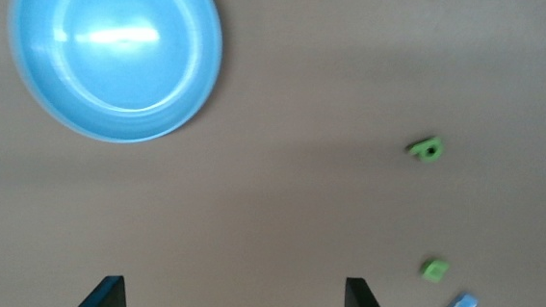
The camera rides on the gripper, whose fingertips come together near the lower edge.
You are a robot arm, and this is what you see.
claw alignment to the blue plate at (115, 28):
Left by 133 mm, then up by 172 mm
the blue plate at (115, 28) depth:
372 mm
